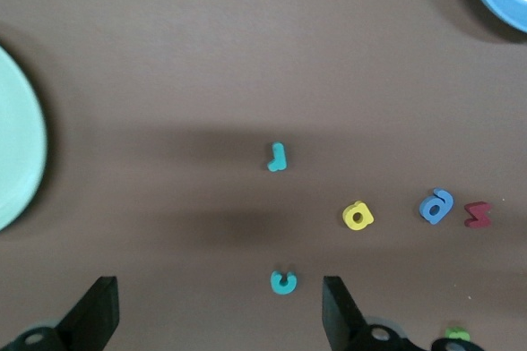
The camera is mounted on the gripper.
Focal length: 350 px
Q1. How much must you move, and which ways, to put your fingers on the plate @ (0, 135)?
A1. Left 7.8 inches, up 2.6 inches and forward 5.3 inches.

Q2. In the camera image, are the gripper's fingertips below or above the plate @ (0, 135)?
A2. Below.

